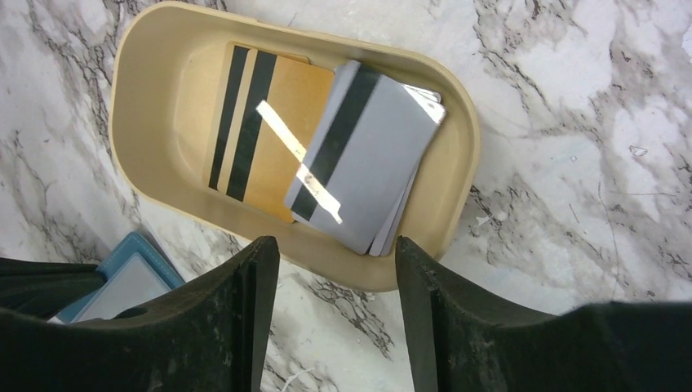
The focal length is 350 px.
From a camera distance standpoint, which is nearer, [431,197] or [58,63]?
[431,197]

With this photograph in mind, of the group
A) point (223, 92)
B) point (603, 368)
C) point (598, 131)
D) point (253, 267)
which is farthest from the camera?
point (223, 92)

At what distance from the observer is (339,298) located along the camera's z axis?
0.689ft

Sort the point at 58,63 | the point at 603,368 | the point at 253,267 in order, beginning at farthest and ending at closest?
the point at 58,63 > the point at 253,267 > the point at 603,368

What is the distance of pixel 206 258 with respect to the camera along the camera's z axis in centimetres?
24.0

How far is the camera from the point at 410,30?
175 millimetres

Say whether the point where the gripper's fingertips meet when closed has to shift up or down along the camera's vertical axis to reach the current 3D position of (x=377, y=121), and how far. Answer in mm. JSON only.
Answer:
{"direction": "up", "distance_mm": 57}

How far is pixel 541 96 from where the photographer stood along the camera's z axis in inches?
6.30

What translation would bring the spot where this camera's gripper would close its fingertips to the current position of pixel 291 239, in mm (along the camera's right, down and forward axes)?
(-25, 3, 41)

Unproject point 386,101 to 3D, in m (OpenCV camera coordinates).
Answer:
(0.019, -0.047, 0.172)

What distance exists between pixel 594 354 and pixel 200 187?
22.1 cm

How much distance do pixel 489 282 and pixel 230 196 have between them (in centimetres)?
15.3

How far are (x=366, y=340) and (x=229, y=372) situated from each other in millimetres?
132

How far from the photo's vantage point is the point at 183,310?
0.235ft

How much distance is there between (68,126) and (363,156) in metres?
0.24

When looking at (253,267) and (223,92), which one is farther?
(223,92)

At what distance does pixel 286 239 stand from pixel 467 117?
10.8 cm

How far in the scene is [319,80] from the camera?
18.3cm

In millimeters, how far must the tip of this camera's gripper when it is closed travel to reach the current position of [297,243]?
44

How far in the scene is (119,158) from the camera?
19.3cm

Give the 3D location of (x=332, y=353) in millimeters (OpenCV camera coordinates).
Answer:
(-9, 95, 217)

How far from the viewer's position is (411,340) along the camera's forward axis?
11.3cm

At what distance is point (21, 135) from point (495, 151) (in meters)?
0.36

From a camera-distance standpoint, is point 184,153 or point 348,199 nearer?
point 348,199

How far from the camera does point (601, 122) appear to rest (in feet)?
0.50

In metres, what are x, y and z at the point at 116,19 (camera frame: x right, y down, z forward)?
(-0.157, -0.121, 0.237)

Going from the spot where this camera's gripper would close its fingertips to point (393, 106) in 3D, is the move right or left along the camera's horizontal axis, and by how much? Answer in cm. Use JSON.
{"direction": "right", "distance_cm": 2.7}
